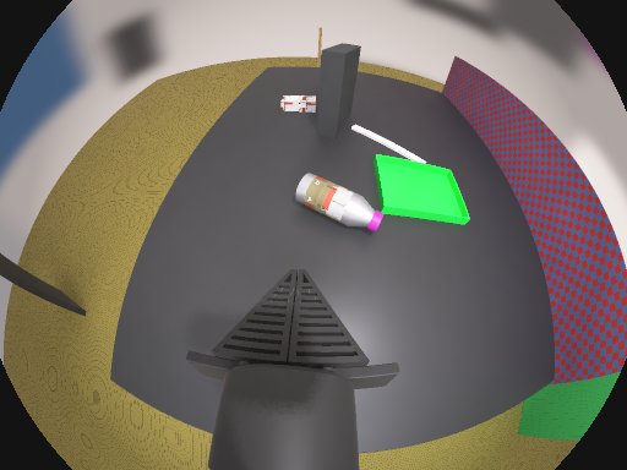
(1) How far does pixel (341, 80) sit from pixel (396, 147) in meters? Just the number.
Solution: 0.194
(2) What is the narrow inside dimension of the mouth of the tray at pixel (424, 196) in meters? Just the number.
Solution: 0.125
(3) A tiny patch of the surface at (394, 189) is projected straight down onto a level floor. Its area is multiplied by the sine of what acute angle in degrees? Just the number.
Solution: 90
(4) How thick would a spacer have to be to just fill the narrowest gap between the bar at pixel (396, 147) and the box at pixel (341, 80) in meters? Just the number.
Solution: 0.021
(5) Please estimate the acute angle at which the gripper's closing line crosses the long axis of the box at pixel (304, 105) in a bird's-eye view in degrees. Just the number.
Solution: 3
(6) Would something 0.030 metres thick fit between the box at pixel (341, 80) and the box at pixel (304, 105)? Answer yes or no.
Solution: yes
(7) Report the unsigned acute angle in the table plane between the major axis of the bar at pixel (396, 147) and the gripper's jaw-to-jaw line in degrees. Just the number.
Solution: 38
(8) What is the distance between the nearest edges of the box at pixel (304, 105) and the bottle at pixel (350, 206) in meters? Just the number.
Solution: 0.281
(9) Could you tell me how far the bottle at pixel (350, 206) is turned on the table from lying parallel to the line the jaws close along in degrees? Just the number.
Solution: 29
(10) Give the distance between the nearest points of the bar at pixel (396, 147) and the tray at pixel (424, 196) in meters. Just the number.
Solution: 0.010
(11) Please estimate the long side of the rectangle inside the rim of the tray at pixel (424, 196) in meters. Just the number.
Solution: 0.172
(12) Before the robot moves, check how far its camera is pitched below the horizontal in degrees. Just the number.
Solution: 60
